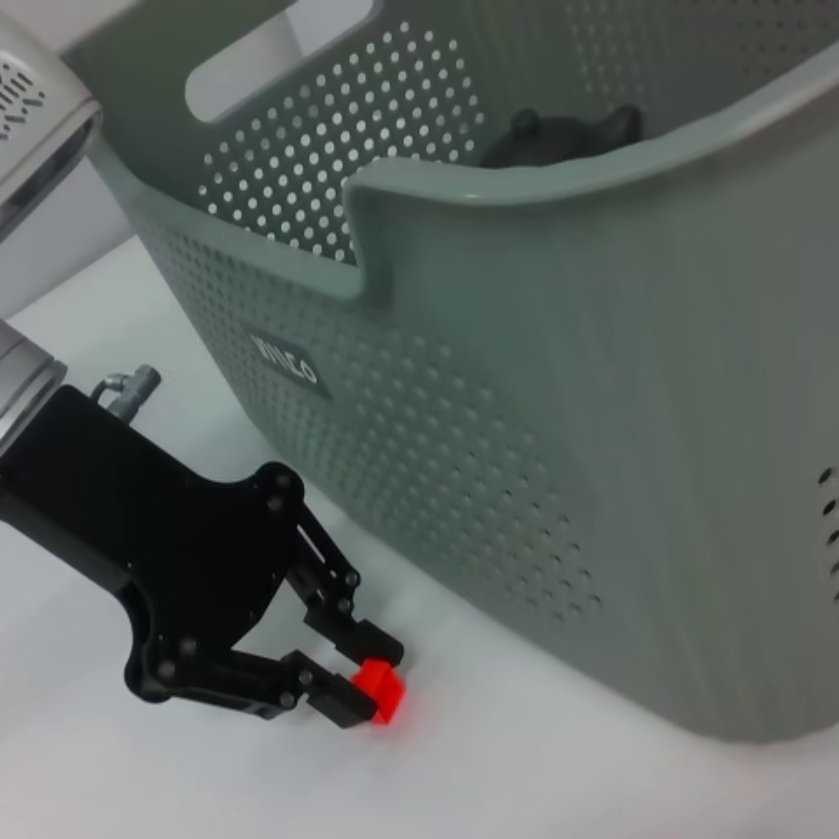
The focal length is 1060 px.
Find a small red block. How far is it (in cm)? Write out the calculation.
Position in the image: (376, 687)
Endpoints: (366, 659), (394, 717)
Apparent span = sqrt((394 - 366)^2 + (717 - 659)^2) = 64 px
Actual span ≈ 2.1 cm
Distance from the camera = focal length * actual span / apparent span = 1060 * 2.1 / 64 = 34.8 cm
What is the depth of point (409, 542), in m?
0.38
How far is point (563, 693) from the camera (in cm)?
33.9
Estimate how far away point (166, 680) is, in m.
0.31
